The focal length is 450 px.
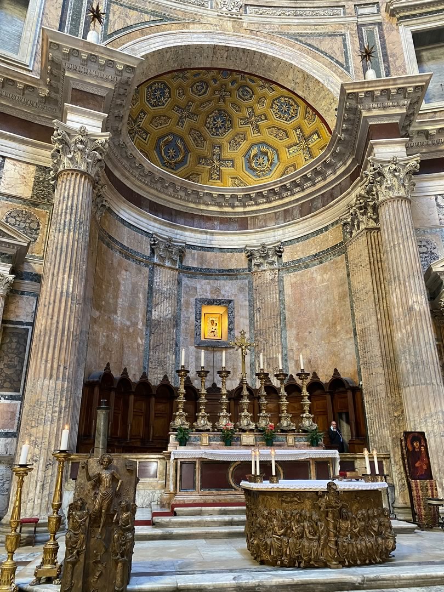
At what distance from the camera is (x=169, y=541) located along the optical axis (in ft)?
22.0

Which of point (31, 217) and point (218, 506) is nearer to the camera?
point (218, 506)

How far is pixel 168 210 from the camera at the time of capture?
1647 cm

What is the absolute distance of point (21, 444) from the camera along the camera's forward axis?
26.7ft

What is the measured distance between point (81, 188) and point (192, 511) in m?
7.05

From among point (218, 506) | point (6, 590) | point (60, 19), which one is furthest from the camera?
point (60, 19)

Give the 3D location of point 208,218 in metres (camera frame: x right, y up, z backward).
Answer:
(-0.52, 2.97, -17.19)

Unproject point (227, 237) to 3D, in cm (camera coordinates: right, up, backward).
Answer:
(20, 223, -1706)

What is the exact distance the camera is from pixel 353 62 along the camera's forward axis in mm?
15055

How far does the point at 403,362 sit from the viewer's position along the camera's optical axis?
396 inches

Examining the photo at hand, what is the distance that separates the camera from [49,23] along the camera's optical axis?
12.9m

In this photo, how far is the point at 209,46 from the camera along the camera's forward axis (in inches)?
584

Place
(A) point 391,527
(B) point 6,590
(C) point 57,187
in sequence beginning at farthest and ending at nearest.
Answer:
(C) point 57,187 → (A) point 391,527 → (B) point 6,590

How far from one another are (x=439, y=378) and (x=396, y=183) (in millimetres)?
4944

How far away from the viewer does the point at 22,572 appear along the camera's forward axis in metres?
5.09

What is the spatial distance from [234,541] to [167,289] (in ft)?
32.3

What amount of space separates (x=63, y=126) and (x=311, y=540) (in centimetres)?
962

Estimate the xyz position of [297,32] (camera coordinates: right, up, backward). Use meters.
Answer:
(2.65, 9.20, -15.58)

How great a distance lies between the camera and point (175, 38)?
47.3ft

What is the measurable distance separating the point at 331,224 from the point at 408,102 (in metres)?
4.19

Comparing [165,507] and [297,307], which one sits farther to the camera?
[297,307]

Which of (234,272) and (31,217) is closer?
(31,217)

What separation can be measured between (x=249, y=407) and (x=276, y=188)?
7.97 meters
